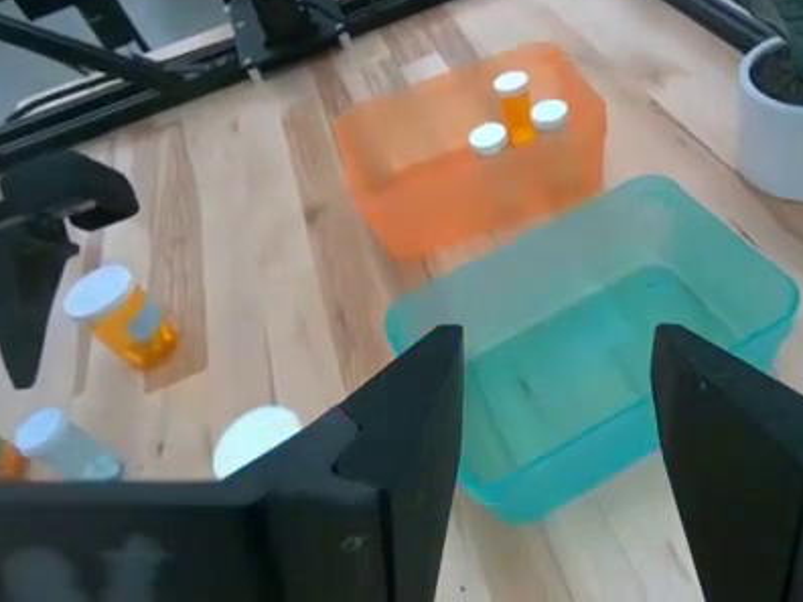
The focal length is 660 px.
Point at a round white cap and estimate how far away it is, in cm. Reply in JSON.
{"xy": [266, 426], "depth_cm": 32.5}
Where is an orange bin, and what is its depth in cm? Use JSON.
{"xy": [436, 193], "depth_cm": 45.5}
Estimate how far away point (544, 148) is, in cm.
44.8
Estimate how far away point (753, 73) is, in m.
0.434
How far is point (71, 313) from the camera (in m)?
0.420
